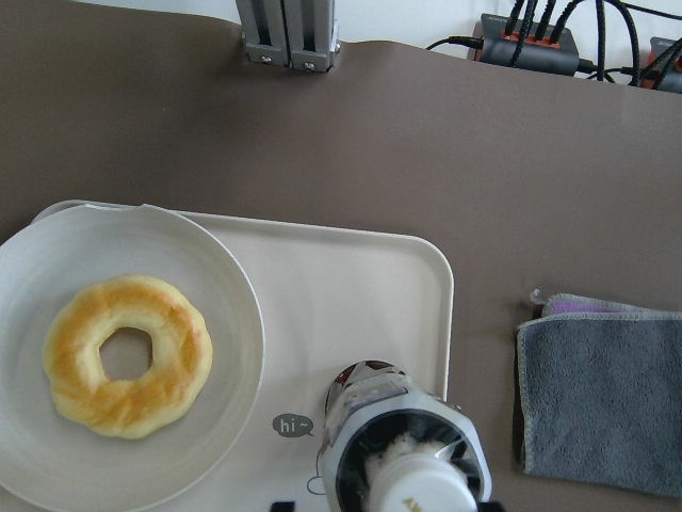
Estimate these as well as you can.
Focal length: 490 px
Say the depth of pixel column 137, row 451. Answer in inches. 13.1 in from the camera.
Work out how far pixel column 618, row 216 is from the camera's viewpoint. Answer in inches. 14.7 in.
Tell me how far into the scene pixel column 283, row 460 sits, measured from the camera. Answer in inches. Looks like 13.4 in.
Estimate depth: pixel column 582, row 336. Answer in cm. Its depth is about 35.1 cm.
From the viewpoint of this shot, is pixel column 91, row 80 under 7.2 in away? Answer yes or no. no
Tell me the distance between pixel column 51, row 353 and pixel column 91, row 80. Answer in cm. Around 20.9 cm, point to point.
